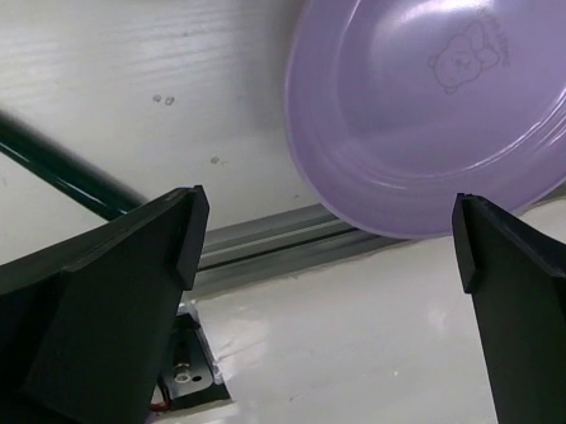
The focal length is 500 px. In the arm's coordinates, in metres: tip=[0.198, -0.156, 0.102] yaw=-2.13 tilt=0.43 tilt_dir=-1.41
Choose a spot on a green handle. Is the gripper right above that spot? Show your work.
Green handle: at (37, 155)
Where the gripper would land: (265, 72)
Offset right in the image ≈ -0.098 m
Offset up in the image ≈ -0.020 m
Image right, in the arm's axes = (cos(yaw), sin(yaw)) = (cos(-2.13), sin(-2.13)) = (-0.531, -0.848)
Image up, in the arm's axes = (-sin(yaw), cos(yaw)) = (0.848, -0.531)
Move = offset right * image right + offset up * image up = -0.098 * (-0.531, -0.848) + (-0.020) * (0.848, -0.531) = (0.035, 0.094) m
New position = tip + move = (0.198, -0.156) + (0.035, 0.094) = (0.233, -0.062) m
Length of the move = sqrt(0.035^2 + 0.094^2) = 0.100 m
Lined up (within 0.02 m)? 0.100 >= 0.02, so no
